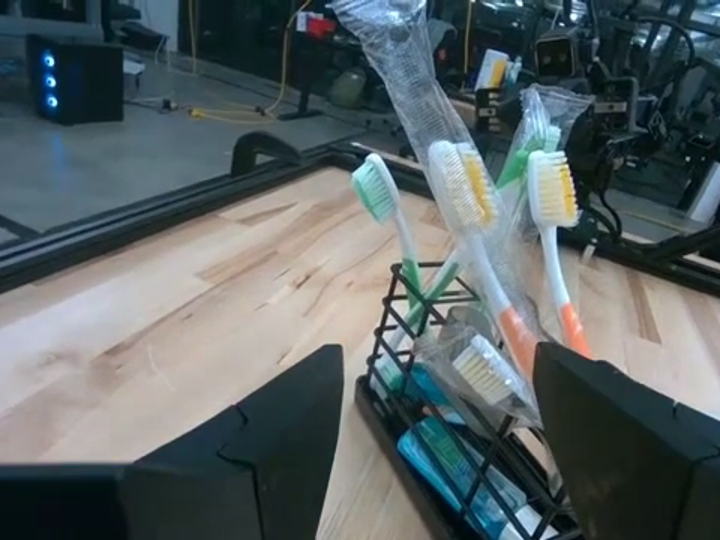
Could you work out how far sideways the hand must move to line up with the white cap (inches)?
Answer: right by 2 in
if the hand moves 6.4 in straight ahead, does it still fall short of the white cap
Return a boolean.
Answer: false
